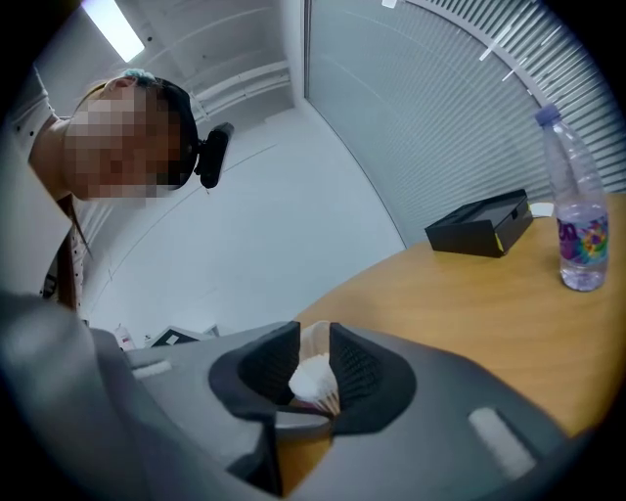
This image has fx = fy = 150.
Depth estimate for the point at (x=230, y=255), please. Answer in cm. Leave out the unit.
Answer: 131.5
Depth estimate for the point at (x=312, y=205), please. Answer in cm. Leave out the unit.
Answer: 134.1
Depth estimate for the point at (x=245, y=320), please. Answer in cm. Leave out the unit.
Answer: 128.4
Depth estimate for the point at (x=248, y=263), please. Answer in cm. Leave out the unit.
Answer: 131.3
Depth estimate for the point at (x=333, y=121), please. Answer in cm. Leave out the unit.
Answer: 105.5
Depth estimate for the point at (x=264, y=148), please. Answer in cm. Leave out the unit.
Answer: 139.1
